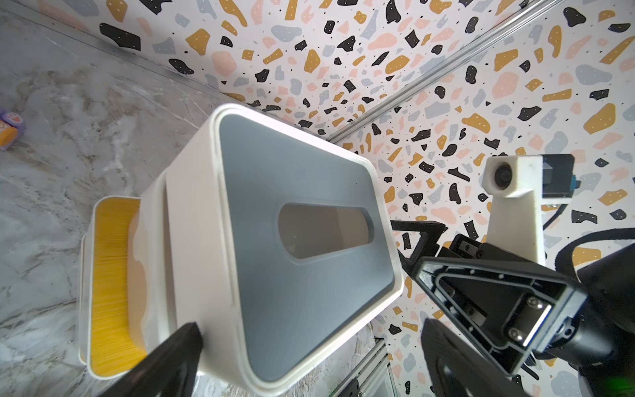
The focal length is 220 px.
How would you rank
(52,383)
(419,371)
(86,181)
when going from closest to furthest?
1. (52,383)
2. (86,181)
3. (419,371)

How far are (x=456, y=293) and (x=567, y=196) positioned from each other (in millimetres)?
104

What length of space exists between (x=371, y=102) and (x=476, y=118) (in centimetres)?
30.7

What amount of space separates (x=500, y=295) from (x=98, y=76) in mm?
577

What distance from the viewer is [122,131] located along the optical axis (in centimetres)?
36.8

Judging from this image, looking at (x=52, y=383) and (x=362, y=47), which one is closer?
(x=52, y=383)

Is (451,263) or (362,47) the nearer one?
(451,263)

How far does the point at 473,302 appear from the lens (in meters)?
0.16

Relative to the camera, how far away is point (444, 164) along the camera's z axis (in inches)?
26.49

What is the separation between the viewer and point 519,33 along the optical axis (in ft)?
1.86

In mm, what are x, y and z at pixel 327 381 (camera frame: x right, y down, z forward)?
(32, 399, 546)

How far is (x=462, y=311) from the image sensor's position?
0.505ft

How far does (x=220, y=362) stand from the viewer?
87mm

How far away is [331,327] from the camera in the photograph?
0.419 feet

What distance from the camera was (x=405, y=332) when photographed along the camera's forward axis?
0.73 m

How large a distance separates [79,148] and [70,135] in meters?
0.02

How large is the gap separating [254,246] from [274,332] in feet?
0.12

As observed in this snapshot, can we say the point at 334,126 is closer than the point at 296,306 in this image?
No

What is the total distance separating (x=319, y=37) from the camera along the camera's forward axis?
0.49 metres

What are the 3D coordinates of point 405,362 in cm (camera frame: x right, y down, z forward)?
(30.2, 47.5, 73.0)

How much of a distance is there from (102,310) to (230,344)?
0.487 feet

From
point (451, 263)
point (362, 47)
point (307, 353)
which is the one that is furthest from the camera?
point (362, 47)

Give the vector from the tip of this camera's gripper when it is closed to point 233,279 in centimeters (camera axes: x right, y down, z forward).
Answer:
(-3.1, -2.4, -0.9)

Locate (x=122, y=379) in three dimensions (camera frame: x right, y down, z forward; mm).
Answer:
(-56, 47, 65)

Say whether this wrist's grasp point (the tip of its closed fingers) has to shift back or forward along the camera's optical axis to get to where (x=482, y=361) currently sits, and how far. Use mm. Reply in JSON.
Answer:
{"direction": "back", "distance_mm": 26}

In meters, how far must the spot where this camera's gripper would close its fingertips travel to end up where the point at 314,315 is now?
0.02

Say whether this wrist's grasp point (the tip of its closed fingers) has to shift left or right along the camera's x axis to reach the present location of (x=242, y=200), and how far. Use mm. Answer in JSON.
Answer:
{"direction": "left", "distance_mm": 32}
